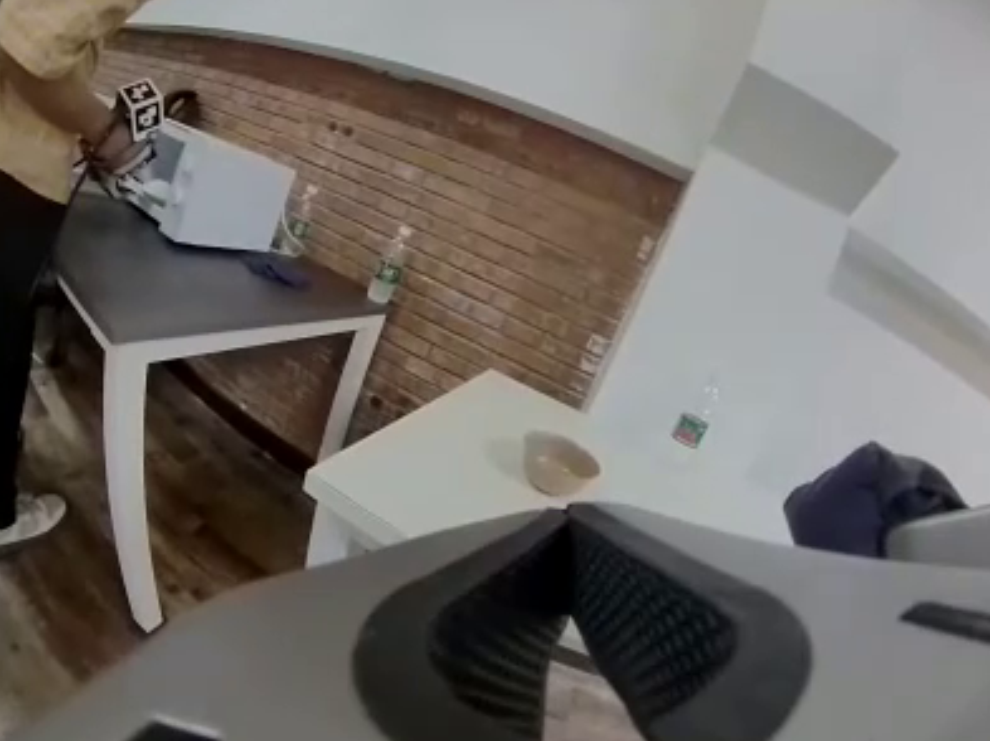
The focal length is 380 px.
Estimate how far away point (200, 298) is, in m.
0.51
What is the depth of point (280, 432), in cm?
116.7
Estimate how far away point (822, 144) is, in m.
0.67
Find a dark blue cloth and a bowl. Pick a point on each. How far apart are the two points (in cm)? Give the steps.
Dark blue cloth: pixel (872, 492), depth ≈ 12.3 cm
Bowl: pixel (560, 470), depth ≈ 46.5 cm
Gap in the image plane ≈ 16.5 cm
Depth gap = 46.5 - 12.3 = 34.2 cm
Distance = √(gap in the image plane² + depth gap²) = √(16.5² + 34.2²) = 38.0 cm
